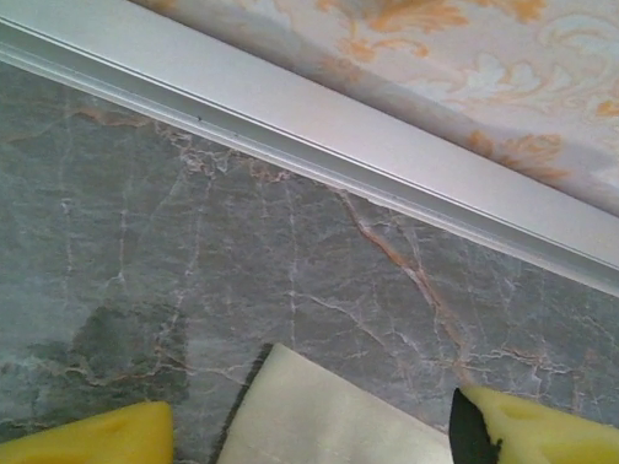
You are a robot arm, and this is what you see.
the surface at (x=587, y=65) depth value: 13cm
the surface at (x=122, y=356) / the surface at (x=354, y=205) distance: 7cm
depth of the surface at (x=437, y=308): 13cm
